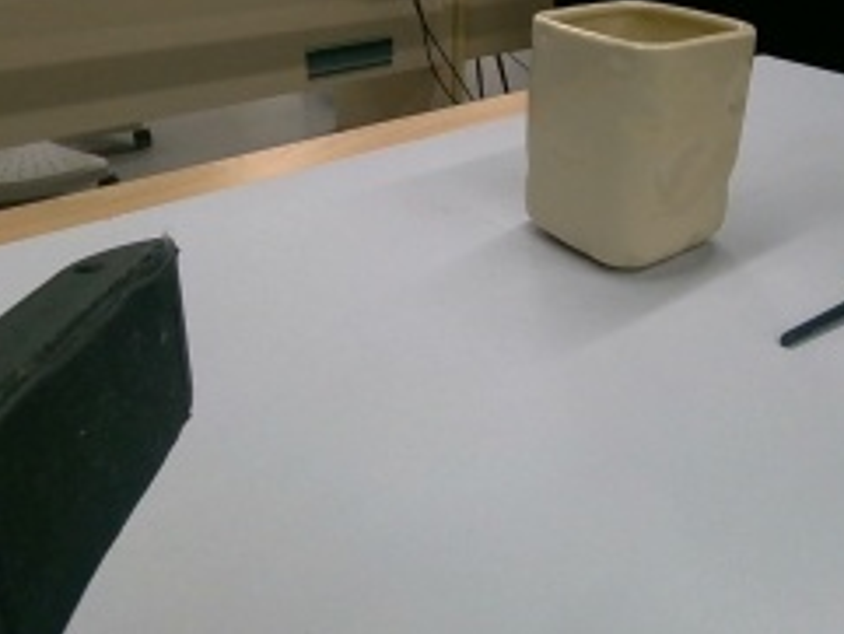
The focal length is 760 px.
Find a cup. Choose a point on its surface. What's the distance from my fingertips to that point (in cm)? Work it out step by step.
Where the fingertips would meet: pixel (524, 271), depth ≈ 11.4 cm
Cup: pixel (642, 64), depth ≈ 30.4 cm
Forward = object depth − fingertip depth = 30.4 − 11.4 = 19.0 cm
Right of the fingertips ≈ 6.3 cm
Down from the fingertips ≈ -7.0 cm
Distance = √(forward² + right² + down²) = √(19.0² + 6.3² + (-7.0)²) = 21.2 cm
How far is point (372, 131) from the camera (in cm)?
59.0
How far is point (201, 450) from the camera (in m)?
0.250
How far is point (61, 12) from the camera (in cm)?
127.5
